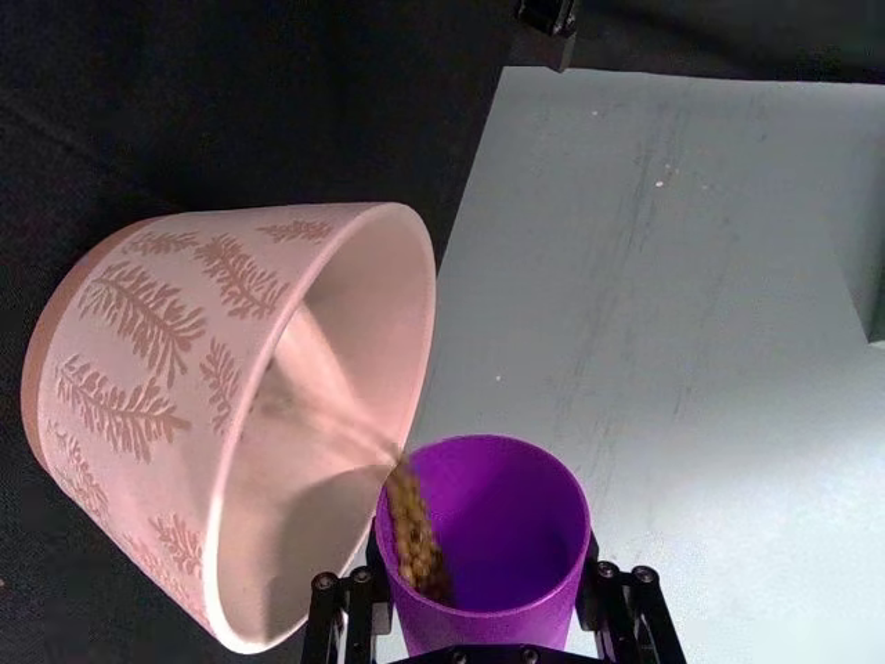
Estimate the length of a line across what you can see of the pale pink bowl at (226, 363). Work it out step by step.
Actual size ≈ 10.2 cm
Edge pixels: (142, 570), (295, 206)
Size in pixels = √((295 − 142)² + (570 − 206)²) = 395 px
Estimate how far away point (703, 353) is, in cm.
70.6
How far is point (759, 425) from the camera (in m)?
0.68
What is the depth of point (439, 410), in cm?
76.1
